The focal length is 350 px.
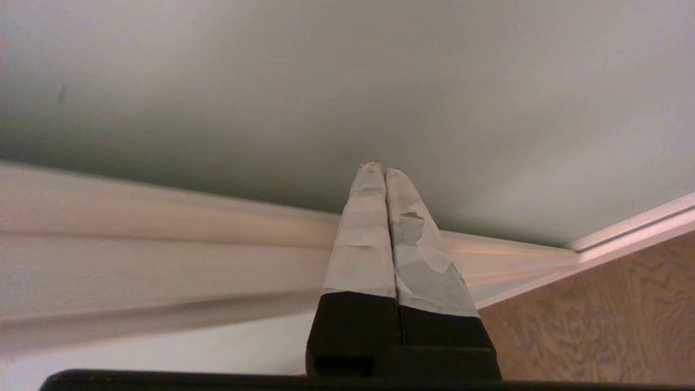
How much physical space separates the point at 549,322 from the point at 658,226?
27.5 cm

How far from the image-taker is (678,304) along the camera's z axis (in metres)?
0.627

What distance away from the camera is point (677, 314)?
2.052 ft

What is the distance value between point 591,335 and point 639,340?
75 mm

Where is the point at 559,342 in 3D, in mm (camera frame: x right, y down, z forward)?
(438, 304, 721)

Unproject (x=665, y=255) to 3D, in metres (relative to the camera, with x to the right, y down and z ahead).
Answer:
(0.593, 0.109, 0.647)

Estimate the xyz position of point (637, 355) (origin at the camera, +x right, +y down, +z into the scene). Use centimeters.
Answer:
(54.0, 29.7, 64.8)

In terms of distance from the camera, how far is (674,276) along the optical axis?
0.636 m

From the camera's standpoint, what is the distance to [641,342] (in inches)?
25.50

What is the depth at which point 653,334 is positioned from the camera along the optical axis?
2.099ft

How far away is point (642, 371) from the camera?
641 millimetres

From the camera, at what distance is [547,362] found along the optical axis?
2.390 feet

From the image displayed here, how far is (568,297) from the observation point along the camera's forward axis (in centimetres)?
72.5

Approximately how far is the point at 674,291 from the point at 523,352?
29.8 centimetres

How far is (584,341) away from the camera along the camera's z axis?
0.698m

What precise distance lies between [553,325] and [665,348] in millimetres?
177
